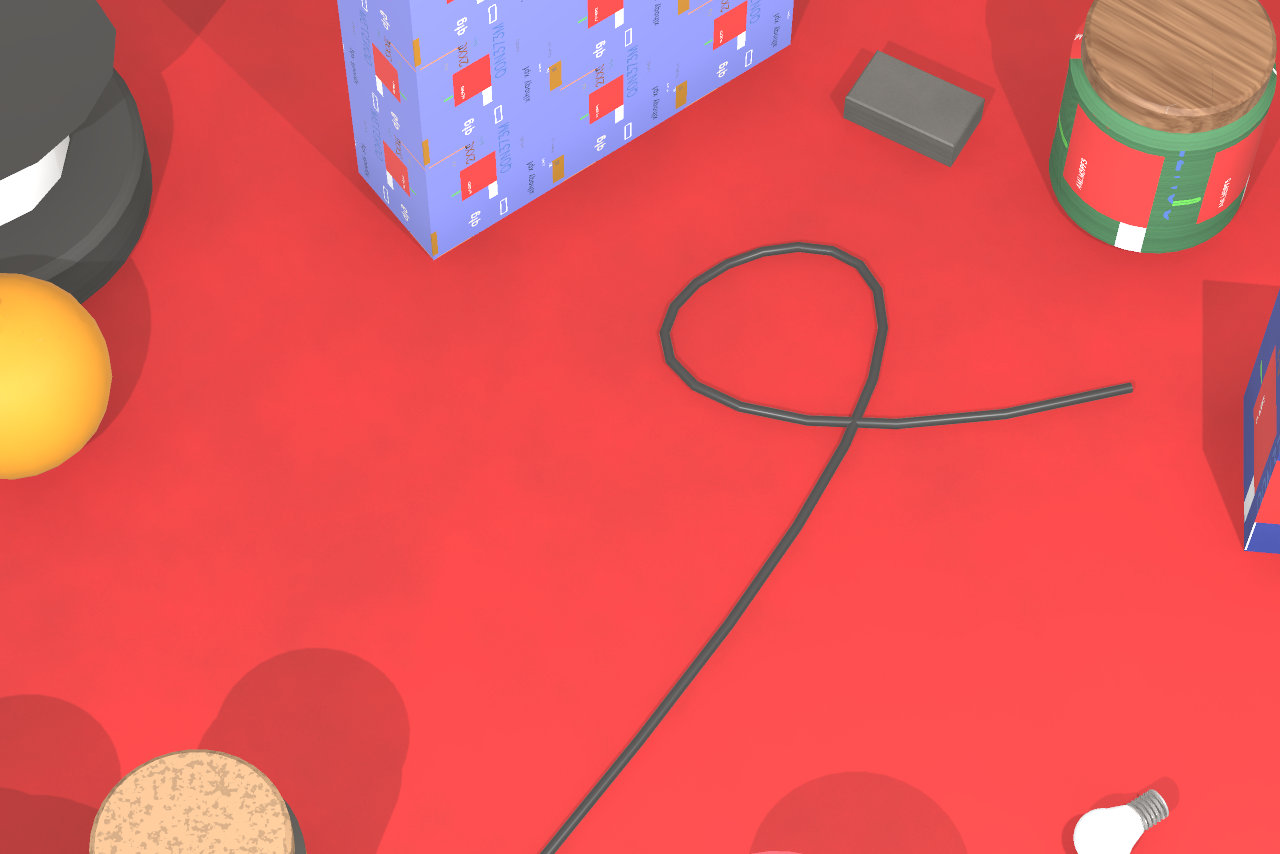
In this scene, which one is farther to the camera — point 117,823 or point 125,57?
point 125,57

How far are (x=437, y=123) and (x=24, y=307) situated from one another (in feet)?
0.556

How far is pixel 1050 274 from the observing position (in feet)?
4.136

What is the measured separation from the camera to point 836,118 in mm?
1299

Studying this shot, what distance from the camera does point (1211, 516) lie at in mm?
1205

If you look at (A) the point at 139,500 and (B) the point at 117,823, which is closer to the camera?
(B) the point at 117,823

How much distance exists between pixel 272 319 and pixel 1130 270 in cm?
34.5

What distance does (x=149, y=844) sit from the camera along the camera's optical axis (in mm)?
1018

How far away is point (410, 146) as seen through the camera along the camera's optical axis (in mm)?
1207

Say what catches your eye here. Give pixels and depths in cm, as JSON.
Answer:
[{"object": "bulb", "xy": [1119, 825], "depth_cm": 111.7}, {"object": "block", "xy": [913, 108], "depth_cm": 128.3}]

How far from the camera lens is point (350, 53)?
1207 millimetres

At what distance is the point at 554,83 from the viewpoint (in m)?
1.221

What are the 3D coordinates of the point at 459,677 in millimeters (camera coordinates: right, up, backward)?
(-67, -94, -1168)

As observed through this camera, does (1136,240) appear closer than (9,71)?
No

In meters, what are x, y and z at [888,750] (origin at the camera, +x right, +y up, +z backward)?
(0.092, -0.119, -1.154)

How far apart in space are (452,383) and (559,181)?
104 mm

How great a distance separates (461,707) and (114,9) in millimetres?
361

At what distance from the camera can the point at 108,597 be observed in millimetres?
1184
